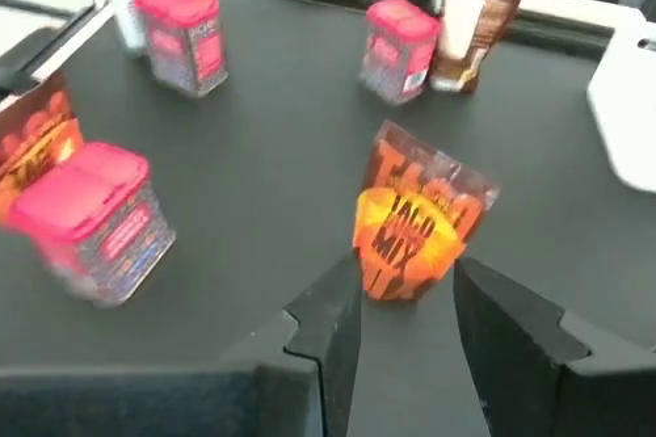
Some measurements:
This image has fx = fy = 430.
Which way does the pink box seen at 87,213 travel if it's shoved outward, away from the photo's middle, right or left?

left

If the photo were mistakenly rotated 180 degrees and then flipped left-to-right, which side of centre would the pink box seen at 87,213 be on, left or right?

left

